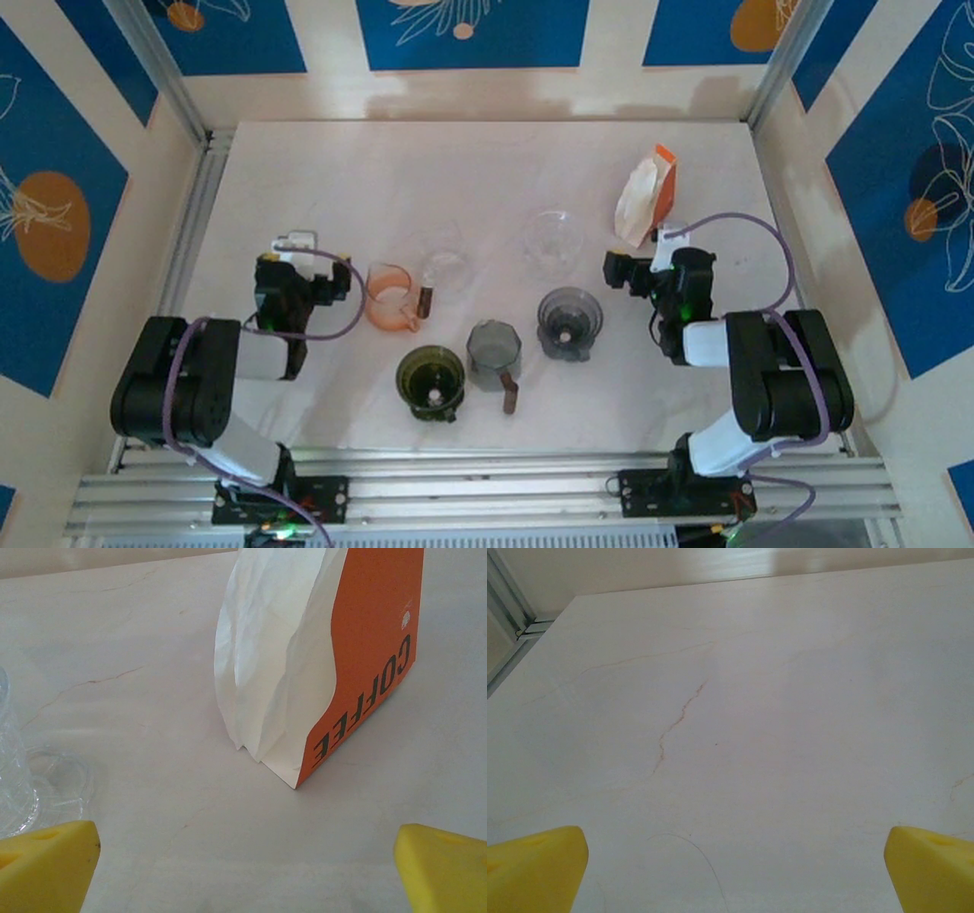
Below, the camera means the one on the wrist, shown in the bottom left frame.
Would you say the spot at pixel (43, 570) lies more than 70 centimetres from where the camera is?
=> no
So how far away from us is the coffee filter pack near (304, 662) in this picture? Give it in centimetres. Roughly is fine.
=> The coffee filter pack near (304, 662) lies at roughly 13 centimetres from the camera.
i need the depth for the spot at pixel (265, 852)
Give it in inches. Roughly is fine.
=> Seen from the camera, the spot at pixel (265, 852) lies at a depth of 6 inches.
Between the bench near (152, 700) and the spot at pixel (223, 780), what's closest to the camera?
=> The bench near (152, 700) and the spot at pixel (223, 780) differ in depth, and the closer of them is the spot at pixel (223, 780).
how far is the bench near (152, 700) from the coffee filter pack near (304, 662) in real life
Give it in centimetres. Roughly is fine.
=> The coffee filter pack near (304, 662) and the bench near (152, 700) sit about 14 centimetres from each other.
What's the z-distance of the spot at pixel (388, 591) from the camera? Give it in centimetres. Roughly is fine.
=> From where the picture was taken, the spot at pixel (388, 591) is about 14 centimetres away.
